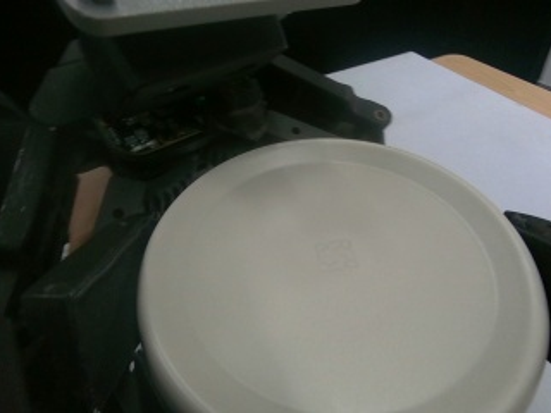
From the viewpoint of this photo, the spot at x=272, y=35 is 3.6 inches away.
The camera's distance to the spot at x=438, y=133 comes out to 16.1 inches.
Depth comparison of the spot at x=458, y=327 and the spot at x=210, y=135: the farther is the spot at x=210, y=135.
The estimated depth of the spot at x=88, y=310 from the camera is 2.4 inches.
